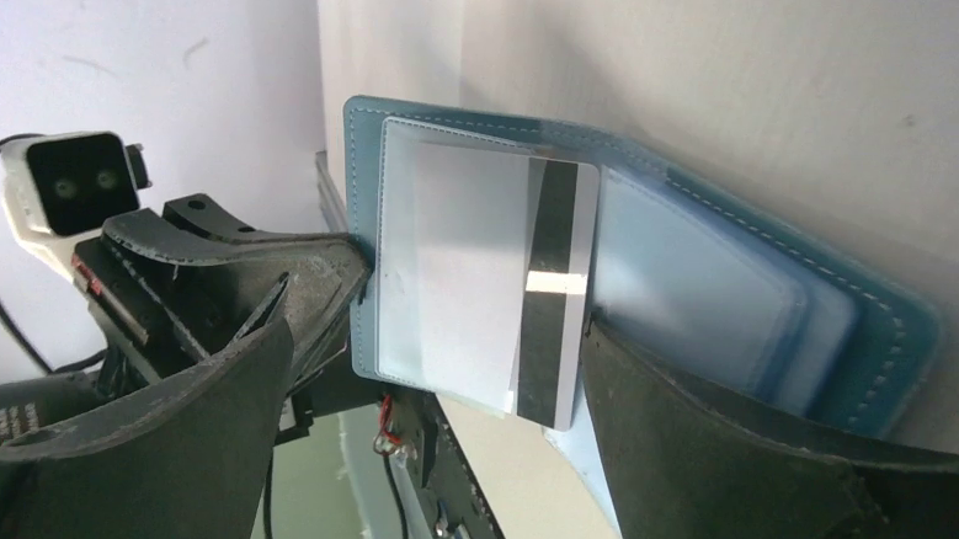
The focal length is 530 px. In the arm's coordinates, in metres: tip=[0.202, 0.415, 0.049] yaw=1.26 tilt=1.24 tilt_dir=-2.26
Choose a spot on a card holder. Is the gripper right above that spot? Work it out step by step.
Card holder: at (888, 335)
Spot straight below the gripper: (503, 318)
Gap right in the picture ≈ 0.078 m
Gap up in the picture ≈ 0.043 m, after correcting for the viewing angle (in raw pixels, the point is below the landing spot)
Picture right, in the arm's axes = (cos(yaw), sin(yaw)) = (cos(1.26), sin(1.26)) = (0.306, 0.952)
Picture up, in the arm's axes = (-sin(yaw), cos(yaw)) = (-0.952, 0.306)
Move = gap right * picture right + gap up * picture up = 0.078 * (0.306, 0.952) + 0.043 * (-0.952, 0.306) = (-0.017, 0.087) m
Target = tip + move = (0.202, 0.415) + (-0.017, 0.087) = (0.185, 0.502) m
Length of the move = sqrt((-0.017)^2 + 0.087^2) = 0.089 m
Lined up (within 0.02 m)? 0.089 >= 0.02, so no
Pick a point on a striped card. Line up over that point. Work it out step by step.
Striped card: at (475, 261)
Spot straight below the gripper: (503, 318)
Gap right in the picture ≈ -0.010 m
Gap up in the picture ≈ 0.015 m
Picture right, in the arm's axes = (cos(yaw), sin(yaw)) = (cos(1.26), sin(1.26)) = (0.306, 0.952)
Picture up, in the arm's axes = (-sin(yaw), cos(yaw)) = (-0.952, 0.306)
Move = gap right * picture right + gap up * picture up = -0.010 * (0.306, 0.952) + 0.015 * (-0.952, 0.306) = (-0.017, -0.005) m
Target = tip + move = (0.202, 0.415) + (-0.017, -0.005) = (0.185, 0.410) m
Length of the move = sqrt((-0.017)^2 + (-0.005)^2) = 0.018 m
Lined up before the move (within 0.02 m)? 0.018 < 0.02, so yes
